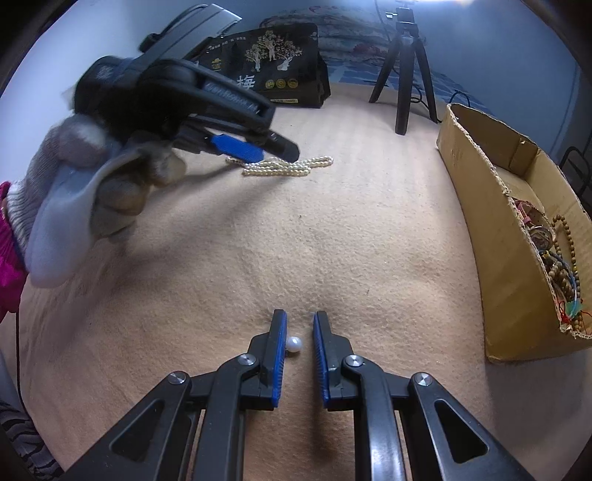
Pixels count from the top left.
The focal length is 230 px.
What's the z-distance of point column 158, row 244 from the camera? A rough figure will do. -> approximately 16 centimeters
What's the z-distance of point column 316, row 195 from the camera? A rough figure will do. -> approximately 18 centimeters
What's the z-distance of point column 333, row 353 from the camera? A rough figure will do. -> approximately 8 centimeters
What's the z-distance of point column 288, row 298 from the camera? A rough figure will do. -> approximately 13 centimeters
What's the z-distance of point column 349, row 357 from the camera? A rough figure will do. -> approximately 8 centimeters
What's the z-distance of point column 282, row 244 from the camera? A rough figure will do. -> approximately 15 centimeters
